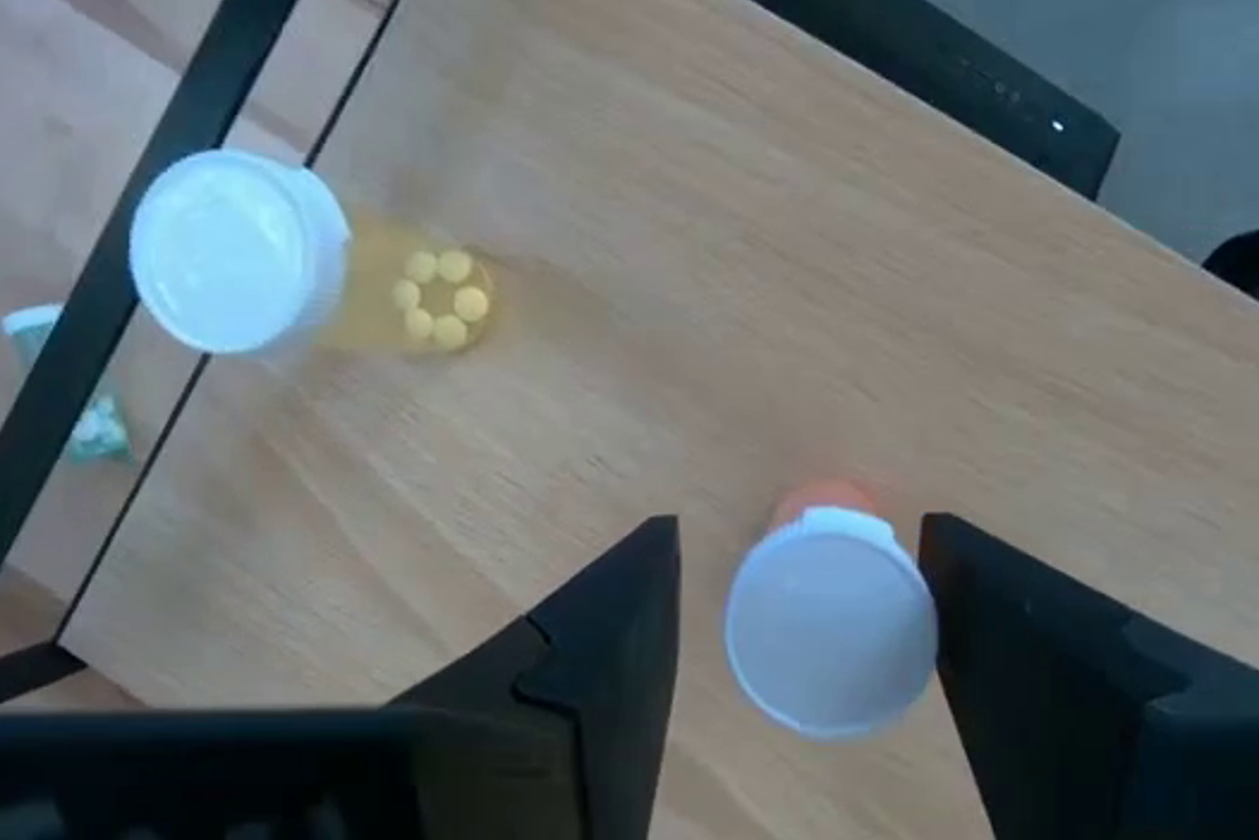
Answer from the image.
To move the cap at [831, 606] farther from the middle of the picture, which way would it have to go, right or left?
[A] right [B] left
[A]
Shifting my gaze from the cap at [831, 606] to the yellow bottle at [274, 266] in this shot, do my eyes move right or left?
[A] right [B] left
[B]
